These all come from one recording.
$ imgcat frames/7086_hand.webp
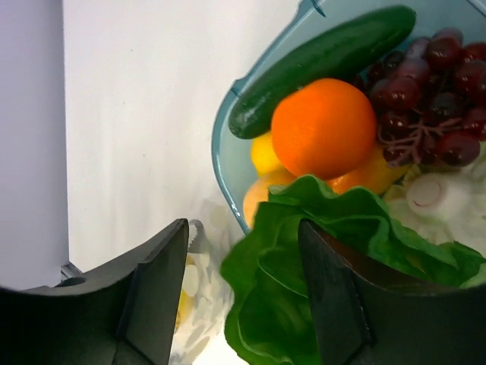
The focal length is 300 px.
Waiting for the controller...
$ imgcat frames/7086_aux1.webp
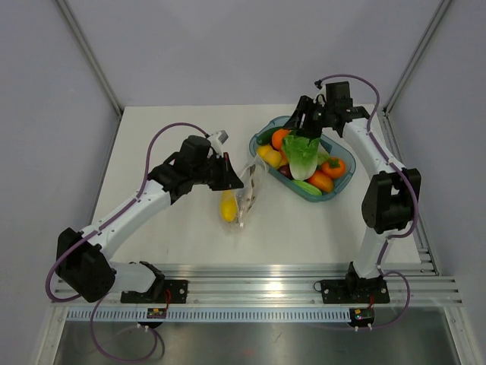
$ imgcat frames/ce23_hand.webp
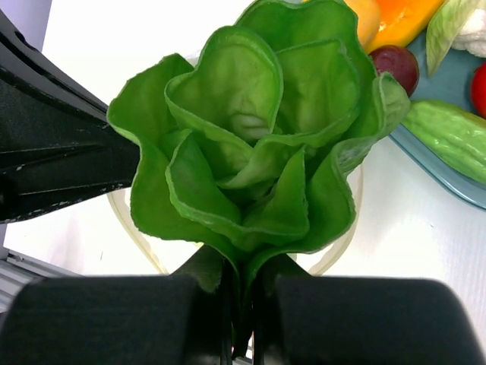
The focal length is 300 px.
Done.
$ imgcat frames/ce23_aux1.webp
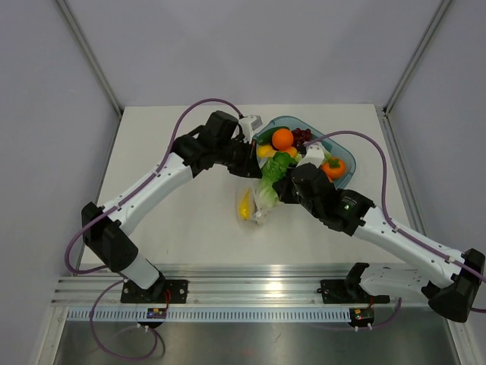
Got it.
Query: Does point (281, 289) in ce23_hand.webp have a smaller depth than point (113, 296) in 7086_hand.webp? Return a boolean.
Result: true
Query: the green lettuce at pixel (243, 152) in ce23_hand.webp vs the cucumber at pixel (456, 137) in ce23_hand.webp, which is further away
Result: cucumber
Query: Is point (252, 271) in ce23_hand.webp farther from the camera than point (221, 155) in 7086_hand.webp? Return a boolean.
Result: false
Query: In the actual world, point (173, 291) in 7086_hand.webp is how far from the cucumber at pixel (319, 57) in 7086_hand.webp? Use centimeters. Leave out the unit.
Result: 20.3
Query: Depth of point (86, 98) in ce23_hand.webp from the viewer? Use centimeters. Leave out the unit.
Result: 12.7
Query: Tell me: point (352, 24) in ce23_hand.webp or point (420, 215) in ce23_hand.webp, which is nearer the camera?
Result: point (352, 24) in ce23_hand.webp
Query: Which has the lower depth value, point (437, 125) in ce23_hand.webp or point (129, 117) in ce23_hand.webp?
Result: point (129, 117) in ce23_hand.webp
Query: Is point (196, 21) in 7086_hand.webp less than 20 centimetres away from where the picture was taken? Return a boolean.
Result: false
